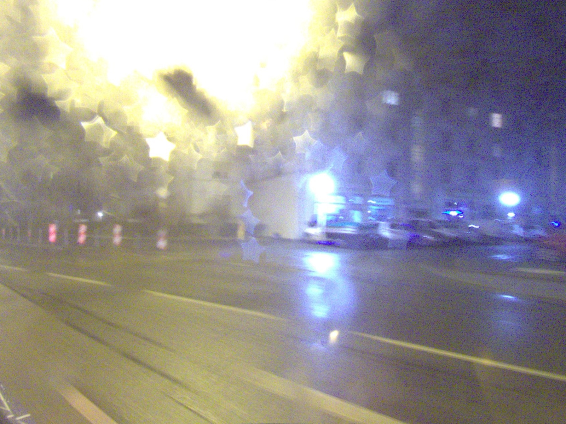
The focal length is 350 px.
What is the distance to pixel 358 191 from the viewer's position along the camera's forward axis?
2757 cm

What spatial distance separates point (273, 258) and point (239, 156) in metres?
21.5

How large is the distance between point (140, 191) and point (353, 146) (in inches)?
905

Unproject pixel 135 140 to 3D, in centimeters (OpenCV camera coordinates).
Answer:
(-1614, -768, 3825)

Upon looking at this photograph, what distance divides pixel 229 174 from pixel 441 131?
19763 mm

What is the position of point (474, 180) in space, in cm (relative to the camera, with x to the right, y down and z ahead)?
(1866, -295, 3487)

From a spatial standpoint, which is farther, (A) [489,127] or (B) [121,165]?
(B) [121,165]

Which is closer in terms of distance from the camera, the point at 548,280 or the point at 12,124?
the point at 548,280

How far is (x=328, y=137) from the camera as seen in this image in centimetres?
2640

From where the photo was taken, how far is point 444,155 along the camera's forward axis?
3219 cm

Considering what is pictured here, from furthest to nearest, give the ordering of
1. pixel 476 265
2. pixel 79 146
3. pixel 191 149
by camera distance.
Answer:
pixel 79 146
pixel 191 149
pixel 476 265

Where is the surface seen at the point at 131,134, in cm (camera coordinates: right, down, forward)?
(-1703, -848, 3905)

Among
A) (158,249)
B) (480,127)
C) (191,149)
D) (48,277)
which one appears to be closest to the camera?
(158,249)

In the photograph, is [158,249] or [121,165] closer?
[158,249]

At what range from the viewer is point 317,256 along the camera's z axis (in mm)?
13104

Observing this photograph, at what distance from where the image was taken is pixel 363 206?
27.8 metres

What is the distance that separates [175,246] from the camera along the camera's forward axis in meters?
16.5

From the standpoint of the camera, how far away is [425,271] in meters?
9.89

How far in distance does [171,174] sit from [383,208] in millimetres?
19675

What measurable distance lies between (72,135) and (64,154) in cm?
395

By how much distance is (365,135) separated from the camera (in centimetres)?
2821

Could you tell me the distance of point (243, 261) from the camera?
1124cm

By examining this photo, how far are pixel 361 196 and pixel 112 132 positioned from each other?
31811 mm
